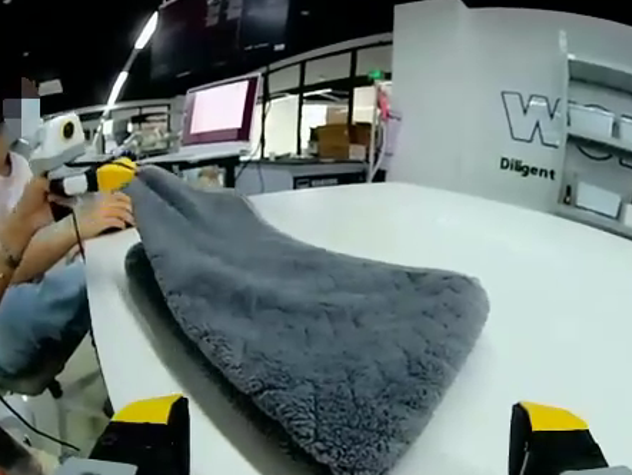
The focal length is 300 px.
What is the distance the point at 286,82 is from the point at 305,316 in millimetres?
5285

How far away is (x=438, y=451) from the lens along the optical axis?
11.6cm

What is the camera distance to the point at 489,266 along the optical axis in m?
0.360

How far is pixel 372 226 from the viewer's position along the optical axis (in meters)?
0.534

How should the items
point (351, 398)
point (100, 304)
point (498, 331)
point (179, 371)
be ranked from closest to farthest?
point (351, 398) → point (179, 371) → point (498, 331) → point (100, 304)

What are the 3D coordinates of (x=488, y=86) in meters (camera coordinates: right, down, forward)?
(1.504, -1.422, 2.175)

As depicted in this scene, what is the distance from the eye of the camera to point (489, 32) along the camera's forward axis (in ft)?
6.522

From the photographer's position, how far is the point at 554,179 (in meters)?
1.968

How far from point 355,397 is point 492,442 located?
0.304ft

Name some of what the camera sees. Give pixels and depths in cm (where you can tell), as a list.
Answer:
- lit monitor screen (216, 115): 91.6 cm
- white desk (612, 325)
- towel (312, 325): 16.3 cm

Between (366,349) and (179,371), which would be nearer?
(366,349)

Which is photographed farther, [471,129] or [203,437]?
[471,129]

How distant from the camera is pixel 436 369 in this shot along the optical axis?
0.120 metres

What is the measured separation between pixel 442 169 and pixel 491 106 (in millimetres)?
785

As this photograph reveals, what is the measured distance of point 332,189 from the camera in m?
0.964

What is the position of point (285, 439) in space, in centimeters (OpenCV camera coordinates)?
(-1.8, 10.2, 12.9)

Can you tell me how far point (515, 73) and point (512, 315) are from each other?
2.809m

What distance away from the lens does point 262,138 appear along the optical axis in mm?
5281
